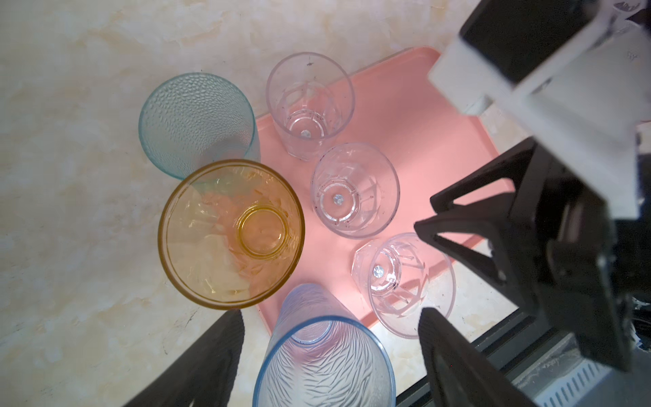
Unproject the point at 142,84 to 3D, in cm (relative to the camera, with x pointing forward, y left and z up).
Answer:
(27.8, 22.9, 12.4)

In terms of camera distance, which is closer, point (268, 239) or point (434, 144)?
point (268, 239)

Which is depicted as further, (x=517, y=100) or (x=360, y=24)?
(x=360, y=24)

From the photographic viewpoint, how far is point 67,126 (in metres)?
0.26

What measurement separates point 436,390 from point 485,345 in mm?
297

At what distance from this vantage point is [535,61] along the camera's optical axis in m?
0.08

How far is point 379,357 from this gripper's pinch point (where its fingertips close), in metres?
0.08

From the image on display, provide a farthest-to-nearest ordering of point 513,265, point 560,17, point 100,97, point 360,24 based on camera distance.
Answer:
point 360,24 > point 100,97 > point 513,265 > point 560,17

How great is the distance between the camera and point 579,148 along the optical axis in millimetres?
73

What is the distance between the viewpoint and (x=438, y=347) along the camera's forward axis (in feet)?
0.26

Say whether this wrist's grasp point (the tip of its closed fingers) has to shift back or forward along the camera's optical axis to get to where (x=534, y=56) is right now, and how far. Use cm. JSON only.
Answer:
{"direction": "back", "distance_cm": 1.8}

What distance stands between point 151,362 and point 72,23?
0.38 m

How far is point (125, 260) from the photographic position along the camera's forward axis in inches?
9.65

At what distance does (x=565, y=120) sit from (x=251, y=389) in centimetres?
32.4

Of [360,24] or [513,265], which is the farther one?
[360,24]

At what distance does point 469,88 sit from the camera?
0.10 metres

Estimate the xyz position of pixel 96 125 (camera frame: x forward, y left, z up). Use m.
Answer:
(0.262, 0.269, 0.073)

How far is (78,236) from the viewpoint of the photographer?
242 mm

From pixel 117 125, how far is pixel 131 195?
81 mm

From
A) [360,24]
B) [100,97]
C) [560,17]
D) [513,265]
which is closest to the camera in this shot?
[560,17]

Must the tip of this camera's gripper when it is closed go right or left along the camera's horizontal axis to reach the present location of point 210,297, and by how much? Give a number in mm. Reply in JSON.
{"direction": "left", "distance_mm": 69}

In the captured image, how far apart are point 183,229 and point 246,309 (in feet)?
0.49

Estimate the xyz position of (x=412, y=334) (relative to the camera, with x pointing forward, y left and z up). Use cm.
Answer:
(27.9, -10.1, -16.2)

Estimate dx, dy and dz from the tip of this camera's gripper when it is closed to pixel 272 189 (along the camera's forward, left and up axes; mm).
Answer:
(68, 40, 54)

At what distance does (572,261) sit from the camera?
8.4cm

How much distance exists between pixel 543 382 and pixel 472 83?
40.7 cm

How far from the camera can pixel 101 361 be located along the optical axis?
0.23 metres
